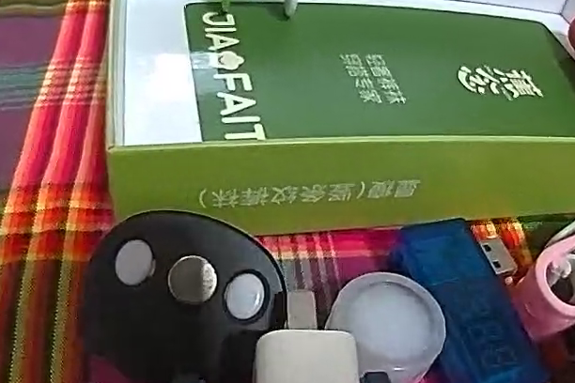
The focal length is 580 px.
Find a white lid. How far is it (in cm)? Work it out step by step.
Location: (392, 327)
Edge pixels: (338, 292), (436, 360)
Apparent size = sqrt((436 - 338)**2 + (360 - 292)**2) = 119 px
True size ~ 2.7 cm
Depth = focal length * true size / apparent size = 580 * 2.7 / 119 = 13.2 cm
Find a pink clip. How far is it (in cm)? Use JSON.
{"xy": [570, 275], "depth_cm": 15.3}
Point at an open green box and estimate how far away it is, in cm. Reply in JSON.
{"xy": [373, 186], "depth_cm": 14.9}
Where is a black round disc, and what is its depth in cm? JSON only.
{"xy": [185, 298], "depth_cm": 11.9}
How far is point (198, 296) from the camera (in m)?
0.119
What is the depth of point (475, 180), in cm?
15.5
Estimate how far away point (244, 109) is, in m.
0.190
